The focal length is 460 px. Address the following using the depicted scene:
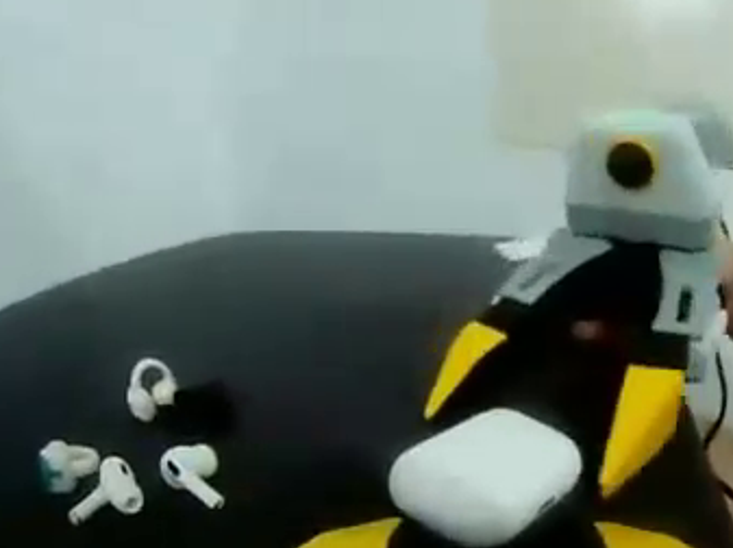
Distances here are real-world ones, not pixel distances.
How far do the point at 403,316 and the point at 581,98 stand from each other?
1.626 ft

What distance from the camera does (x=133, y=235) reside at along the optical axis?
0.68 meters

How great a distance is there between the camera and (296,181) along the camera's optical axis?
82.0 centimetres

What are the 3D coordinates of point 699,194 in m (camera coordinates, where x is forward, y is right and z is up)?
(0.164, 0.144, 0.039)

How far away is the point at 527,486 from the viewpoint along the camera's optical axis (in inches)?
4.30

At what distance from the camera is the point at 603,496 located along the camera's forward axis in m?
0.12

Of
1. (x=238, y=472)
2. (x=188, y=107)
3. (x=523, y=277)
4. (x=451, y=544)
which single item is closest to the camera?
(x=451, y=544)

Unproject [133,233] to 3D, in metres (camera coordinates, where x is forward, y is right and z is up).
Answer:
(0.675, -0.382, 0.069)

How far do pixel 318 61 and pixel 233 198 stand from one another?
11.92 inches

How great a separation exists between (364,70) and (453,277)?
0.46 meters

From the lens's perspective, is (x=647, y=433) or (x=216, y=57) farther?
(x=216, y=57)

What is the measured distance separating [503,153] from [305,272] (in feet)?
1.23

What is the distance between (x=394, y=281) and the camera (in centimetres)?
43.4

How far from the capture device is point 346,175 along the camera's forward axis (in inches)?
30.72

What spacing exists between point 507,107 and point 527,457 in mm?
639

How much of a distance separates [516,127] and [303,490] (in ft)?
2.10

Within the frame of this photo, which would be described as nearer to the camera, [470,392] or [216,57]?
[470,392]

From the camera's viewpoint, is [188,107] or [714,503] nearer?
[714,503]

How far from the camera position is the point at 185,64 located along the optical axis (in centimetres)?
70.6

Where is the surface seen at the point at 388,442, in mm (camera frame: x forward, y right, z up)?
(173, 6, -65)

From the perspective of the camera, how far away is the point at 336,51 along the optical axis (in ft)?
2.43

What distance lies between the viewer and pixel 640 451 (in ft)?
0.39

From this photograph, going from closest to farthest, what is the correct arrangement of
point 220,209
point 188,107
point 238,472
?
point 238,472 → point 188,107 → point 220,209
